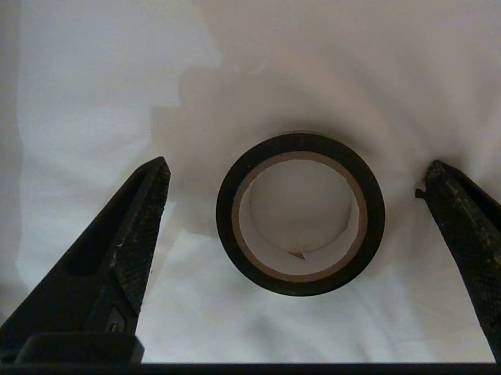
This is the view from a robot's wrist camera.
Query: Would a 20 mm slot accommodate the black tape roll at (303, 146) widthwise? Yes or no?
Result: no
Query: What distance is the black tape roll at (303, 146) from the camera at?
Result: approx. 10.4 cm
